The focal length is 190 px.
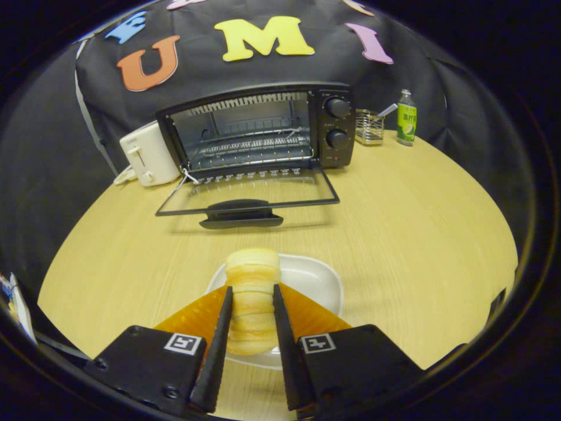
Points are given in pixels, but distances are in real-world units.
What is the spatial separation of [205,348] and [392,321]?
0.174 meters

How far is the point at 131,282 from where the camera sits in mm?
180

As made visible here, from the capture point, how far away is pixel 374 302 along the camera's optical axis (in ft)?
0.507

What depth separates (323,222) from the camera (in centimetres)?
25.1

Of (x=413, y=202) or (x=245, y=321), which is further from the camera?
(x=413, y=202)

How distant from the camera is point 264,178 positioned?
0.343m

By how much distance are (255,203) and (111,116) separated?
2.925 feet

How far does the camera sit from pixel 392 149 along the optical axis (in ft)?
1.429

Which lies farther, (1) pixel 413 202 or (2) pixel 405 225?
(1) pixel 413 202

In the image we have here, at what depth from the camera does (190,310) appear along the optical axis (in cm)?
9.1

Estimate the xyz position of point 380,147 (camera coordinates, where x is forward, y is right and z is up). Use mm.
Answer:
(447, 278, 196)

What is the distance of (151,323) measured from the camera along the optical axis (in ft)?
0.453

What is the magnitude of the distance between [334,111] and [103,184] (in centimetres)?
97.7

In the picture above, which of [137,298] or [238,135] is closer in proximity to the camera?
[137,298]

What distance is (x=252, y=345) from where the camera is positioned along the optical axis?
0.096m

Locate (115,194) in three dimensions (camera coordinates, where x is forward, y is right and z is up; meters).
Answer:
(0.390, -0.457, 0.060)

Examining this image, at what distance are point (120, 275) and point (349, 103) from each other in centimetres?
45.5

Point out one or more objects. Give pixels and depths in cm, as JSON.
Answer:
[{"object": "white dish", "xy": [318, 280], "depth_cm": 17.6}, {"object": "toaster oven", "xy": [256, 132], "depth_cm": 44.3}, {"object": "pastry roll", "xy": [252, 292], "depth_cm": 12.5}]
